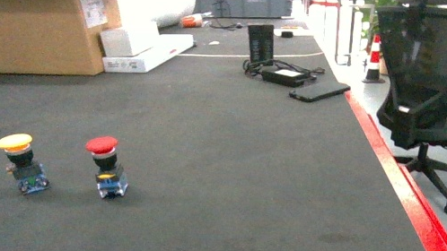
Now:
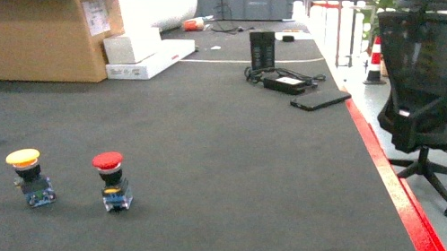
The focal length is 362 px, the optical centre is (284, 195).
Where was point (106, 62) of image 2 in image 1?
[103, 54]
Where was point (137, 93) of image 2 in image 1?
[134, 85]
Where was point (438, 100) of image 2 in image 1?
[437, 96]
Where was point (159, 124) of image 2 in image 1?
[156, 114]
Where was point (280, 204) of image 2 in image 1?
[279, 191]
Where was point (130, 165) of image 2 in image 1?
[126, 153]
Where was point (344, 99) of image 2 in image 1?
[343, 91]
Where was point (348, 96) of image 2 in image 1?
[347, 88]
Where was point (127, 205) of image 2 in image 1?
[121, 192]
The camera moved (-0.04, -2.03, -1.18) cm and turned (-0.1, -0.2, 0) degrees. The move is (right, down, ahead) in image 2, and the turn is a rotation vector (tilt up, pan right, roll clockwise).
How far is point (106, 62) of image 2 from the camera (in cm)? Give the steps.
Same point in image 1: (103, 54)
Lens distortion: small
Without the rotation = (103, 54) rotated by (0.1, 0.2, 0) degrees = (104, 54)
Disparity in y = 54 − 62 = -8 px, too small to triangulate
Depth ≈ 115.8 cm
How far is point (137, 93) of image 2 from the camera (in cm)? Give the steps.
Same point in image 1: (134, 85)
Lens distortion: small
Without the rotation = (134, 85) rotated by (0.1, 0.2, 0) degrees = (135, 84)
Disparity in y = 84 − 93 = -9 px, too small to triangulate
Depth ≈ 104.3 cm
